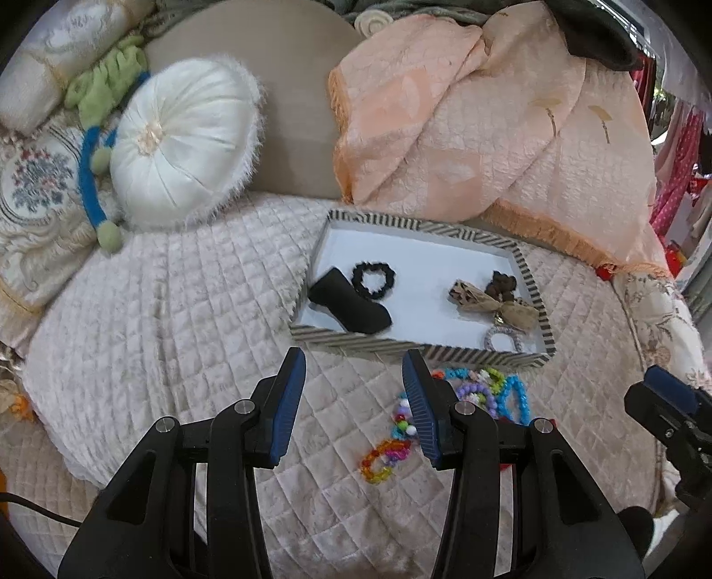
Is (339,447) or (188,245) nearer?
(339,447)

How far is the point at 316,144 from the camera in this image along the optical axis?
0.49 m

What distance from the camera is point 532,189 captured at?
39.4 cm

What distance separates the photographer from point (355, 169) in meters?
0.47

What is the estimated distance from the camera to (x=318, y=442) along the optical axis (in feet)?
0.75

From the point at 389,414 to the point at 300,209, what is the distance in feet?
1.33

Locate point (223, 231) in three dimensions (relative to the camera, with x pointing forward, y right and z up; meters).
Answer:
(0.443, -0.230, 0.108)

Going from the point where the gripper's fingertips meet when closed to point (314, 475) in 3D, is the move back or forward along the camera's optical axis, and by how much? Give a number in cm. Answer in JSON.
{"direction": "forward", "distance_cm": 7.4}

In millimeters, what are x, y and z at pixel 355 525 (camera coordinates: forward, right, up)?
(174, 3, -202)

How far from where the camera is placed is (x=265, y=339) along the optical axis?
0.30 metres

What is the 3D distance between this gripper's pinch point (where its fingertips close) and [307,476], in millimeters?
155

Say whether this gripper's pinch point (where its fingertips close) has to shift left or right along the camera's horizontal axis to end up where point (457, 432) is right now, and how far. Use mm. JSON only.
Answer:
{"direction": "right", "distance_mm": 31}

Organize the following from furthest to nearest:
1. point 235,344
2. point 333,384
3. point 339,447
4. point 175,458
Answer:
point 235,344
point 333,384
point 339,447
point 175,458

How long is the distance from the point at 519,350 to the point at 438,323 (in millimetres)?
118

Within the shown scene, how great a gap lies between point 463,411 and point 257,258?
1.264 ft

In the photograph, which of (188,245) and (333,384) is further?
(188,245)

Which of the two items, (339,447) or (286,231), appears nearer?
(339,447)

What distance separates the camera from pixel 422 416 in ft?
0.28

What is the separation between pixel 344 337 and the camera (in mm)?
284

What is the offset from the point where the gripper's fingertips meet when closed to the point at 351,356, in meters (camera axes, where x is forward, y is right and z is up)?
(0.168, 0.000, -0.036)

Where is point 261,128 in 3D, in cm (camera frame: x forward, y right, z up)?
(42.5, -16.8, 30.2)

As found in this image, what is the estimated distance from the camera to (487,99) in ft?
1.19

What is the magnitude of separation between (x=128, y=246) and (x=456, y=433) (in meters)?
0.60

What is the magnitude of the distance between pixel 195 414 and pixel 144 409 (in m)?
0.07

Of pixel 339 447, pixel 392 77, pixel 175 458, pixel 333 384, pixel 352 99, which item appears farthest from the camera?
pixel 352 99

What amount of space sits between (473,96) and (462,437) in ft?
1.74

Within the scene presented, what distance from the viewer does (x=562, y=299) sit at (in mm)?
378
